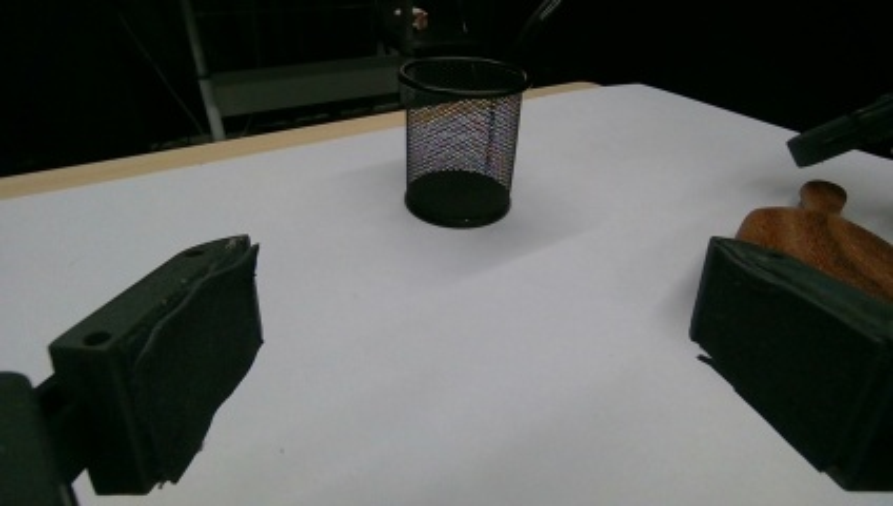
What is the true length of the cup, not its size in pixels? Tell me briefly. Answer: Measured end to end, the cup is approximately 12.7 centimeters.
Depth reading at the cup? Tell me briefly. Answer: The z-distance from the camera to the cup is 31.2 centimeters.
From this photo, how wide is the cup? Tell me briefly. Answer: A grasp on the cup requires a jaw opening of about 7.5 centimeters.
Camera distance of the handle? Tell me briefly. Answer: From the viewpoint of this photo, the handle is 35.5 centimeters away.
